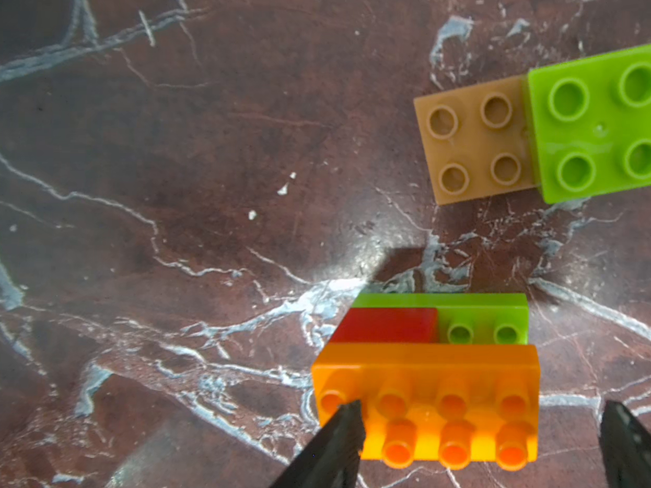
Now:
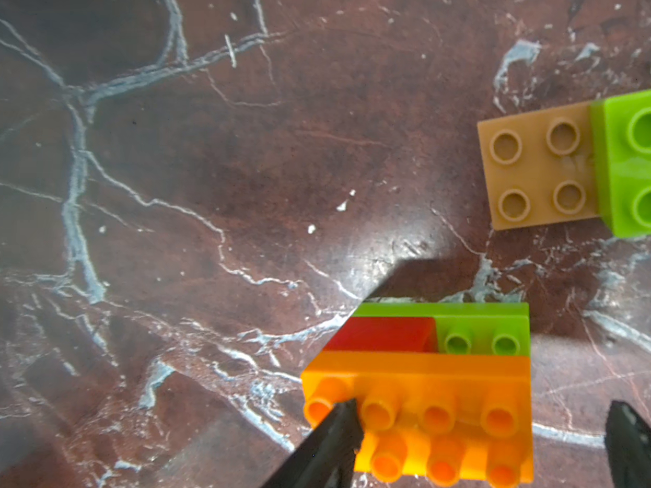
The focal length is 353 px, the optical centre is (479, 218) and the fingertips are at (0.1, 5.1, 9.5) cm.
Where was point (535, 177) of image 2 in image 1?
[472, 151]
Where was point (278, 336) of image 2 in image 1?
[225, 328]
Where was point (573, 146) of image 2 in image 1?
[506, 119]
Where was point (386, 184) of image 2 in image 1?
[327, 165]
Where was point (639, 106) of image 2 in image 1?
[558, 77]
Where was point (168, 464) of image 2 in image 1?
[114, 471]
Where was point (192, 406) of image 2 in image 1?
[135, 408]
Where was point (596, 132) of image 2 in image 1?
[526, 104]
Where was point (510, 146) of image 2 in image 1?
[446, 121]
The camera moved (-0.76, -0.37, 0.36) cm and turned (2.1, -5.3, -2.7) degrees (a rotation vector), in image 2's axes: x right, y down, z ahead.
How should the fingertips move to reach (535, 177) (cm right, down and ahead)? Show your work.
Same point in image 1: (472, 151)
Lens distortion: small
With the camera's turn undone = (472, 151) rotated by (-2.1, 5.3, 2.7) degrees = (507, 165)
Parallax in x = 507 - 535 = -28 px
Pixels from centre = 507 - 479 = 28 px
Depth = (focal length * move right - pixels from centre * move ahead) / parallax = (353 * (-0.76) - 28 * 0.36) / (-28) = (-268.28 - 10.08) / (-28) = -278.36 / (-28) = 9.9 cm
Right of the camera = (x - centre x) * depth / focal length = (535 - 479) * 9.9 / 353 = 1.6 cm
Down from the camera = (y - centre y) * depth / focal length = (177 - 218) * 9.9 / 353 = -1.1 cm
From the fingertips = (right, down, depth) - fingertips = (1.6, -1.1, 9.9) - (0.1, 5.1, 9.5) = (1.5, -6.2, 0.4) cm
Would closing now pinch that exact spot? no
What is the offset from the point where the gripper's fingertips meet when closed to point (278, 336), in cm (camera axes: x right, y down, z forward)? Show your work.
Same point in image 1: (225, 328)
Lens distortion: small
With the camera's turn undone = (225, 328) rotated by (-2.1, 5.3, 2.7) degrees = (264, 324)
Parallax in x = 264 - 278 = -14 px
Pixels from centre = 264 - 479 = -215 px
Depth = (focal length * move right - pixels from centre * move ahead) / parallax = (353 * (-0.76) - (-215) * 0.36) / (-14) = (-268.28 - (-77.4)) / (-14) = -190.88 / (-14) = 13.6 cm
Right of the camera ≈ -7.8 cm
Down from the camera ≈ 4.3 cm
From the fingertips = (right, down, depth) - fingertips = (-7.8, 4.3, 13.6) - (0.1, 5.1, 9.5) = (-7.9, -0.8, 4.1) cm
Would closing now pinch that exact spot? no
